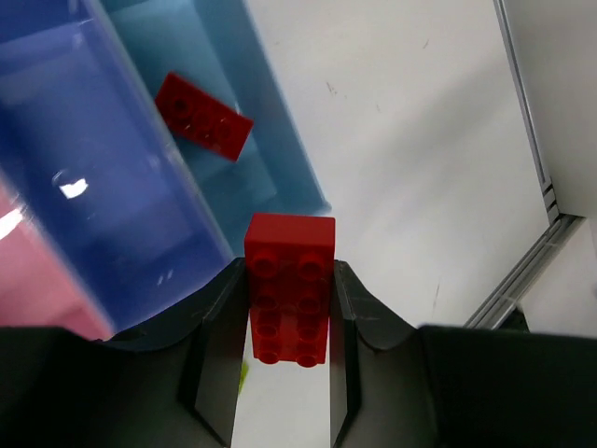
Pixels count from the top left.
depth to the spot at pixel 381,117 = 34.6 cm.
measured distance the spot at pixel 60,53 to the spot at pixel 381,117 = 25.6 cm.
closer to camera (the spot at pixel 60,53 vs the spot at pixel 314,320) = The spot at pixel 314,320.
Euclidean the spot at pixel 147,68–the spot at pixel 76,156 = 7.4 cm.
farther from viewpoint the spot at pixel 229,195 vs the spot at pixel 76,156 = The spot at pixel 229,195.
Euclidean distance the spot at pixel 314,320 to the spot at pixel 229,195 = 16.9 cm.
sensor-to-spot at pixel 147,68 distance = 24.4 cm.
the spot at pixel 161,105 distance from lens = 23.1 cm.
